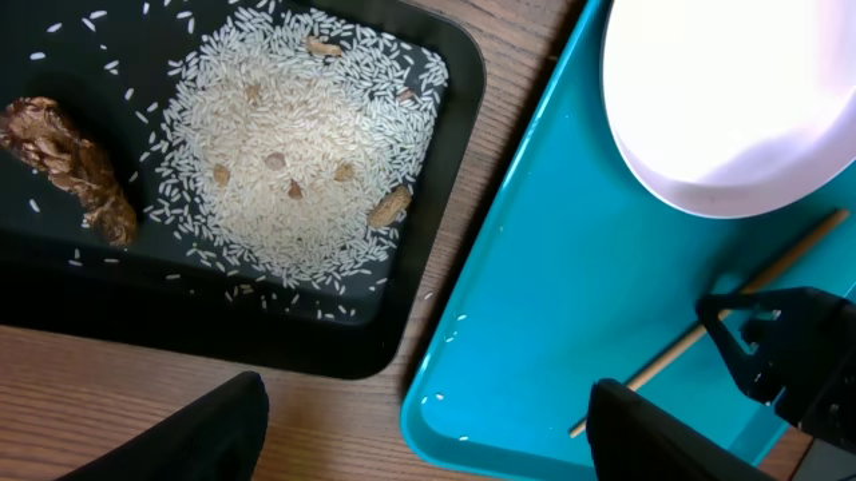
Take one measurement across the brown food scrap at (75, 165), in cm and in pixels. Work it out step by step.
Physical size ~ 2.6 cm
Edges: (57, 186), (96, 143)
Apparent size = sqrt((96 - 57)**2 + (186 - 143)**2) = 58 px
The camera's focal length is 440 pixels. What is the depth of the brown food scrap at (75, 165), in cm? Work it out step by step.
Depth = focal length * physical size / apparent size = 440 * 2.6 / 58 = 19.7 cm
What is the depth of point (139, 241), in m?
0.232
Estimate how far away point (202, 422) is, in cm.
7.0
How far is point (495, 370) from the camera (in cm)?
29.7
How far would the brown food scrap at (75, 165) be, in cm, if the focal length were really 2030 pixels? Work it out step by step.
Depth = focal length * physical size / apparent size = 2030 * 2.6 / 58 = 91.0 cm
